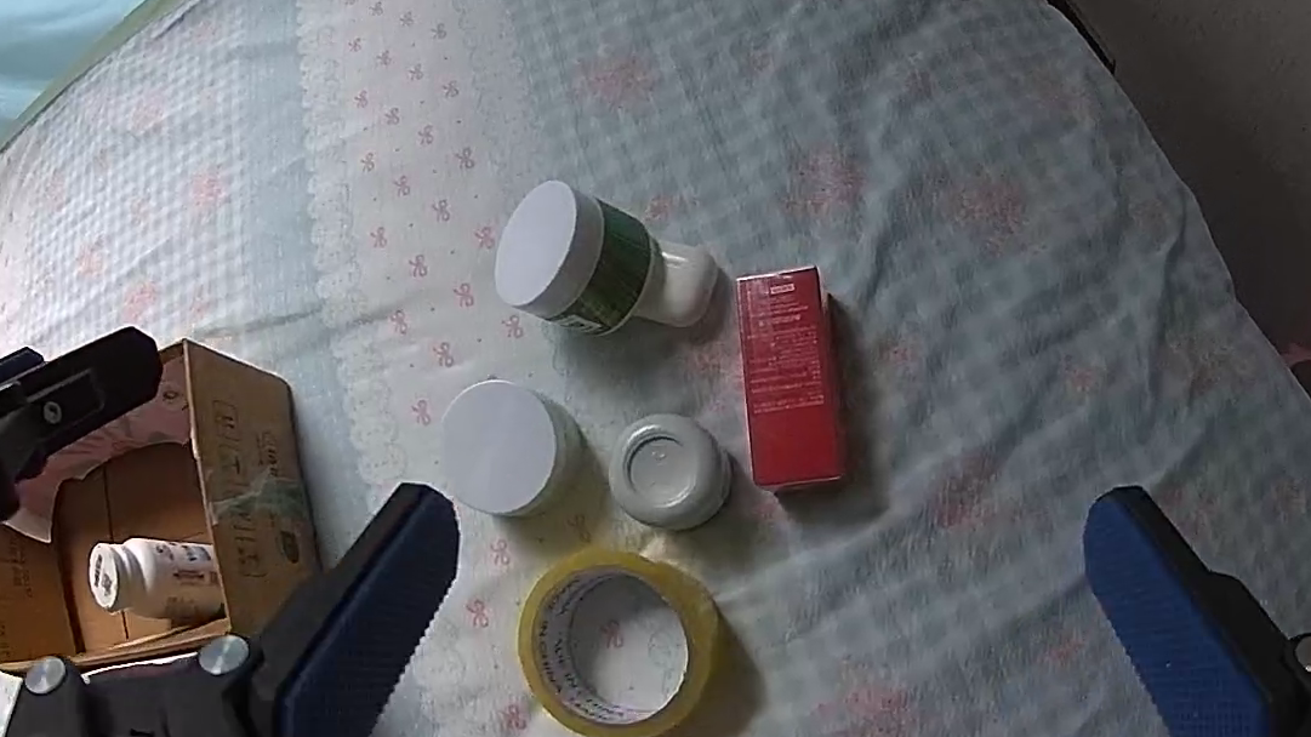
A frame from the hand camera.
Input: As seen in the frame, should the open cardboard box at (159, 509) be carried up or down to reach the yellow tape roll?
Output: down
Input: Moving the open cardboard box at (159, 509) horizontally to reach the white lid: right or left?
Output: right
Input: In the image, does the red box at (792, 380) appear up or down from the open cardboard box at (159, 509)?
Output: up
